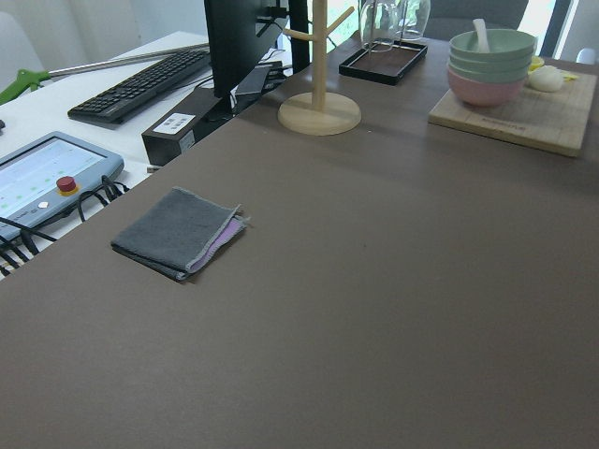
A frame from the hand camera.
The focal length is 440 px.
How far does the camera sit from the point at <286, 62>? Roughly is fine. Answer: ~1.15 m
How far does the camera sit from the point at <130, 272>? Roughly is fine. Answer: ~0.50 m
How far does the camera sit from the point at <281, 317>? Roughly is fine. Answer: ~0.45 m
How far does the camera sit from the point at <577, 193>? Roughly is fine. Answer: ~0.60 m
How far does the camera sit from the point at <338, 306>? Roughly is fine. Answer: ~0.46 m
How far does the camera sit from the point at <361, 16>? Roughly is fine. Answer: ~0.96 m
